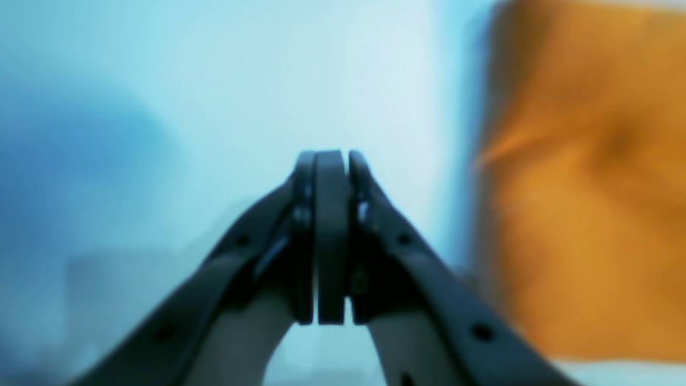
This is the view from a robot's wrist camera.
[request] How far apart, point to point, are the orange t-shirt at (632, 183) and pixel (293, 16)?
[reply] About 17.1cm.
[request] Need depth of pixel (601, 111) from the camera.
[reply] About 18.2cm.
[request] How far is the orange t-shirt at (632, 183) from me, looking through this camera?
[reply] About 19.0cm.
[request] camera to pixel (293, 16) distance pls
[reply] About 17.4cm.
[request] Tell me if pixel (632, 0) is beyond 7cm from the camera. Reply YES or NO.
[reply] YES.
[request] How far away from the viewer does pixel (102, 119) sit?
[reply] About 17.0cm.
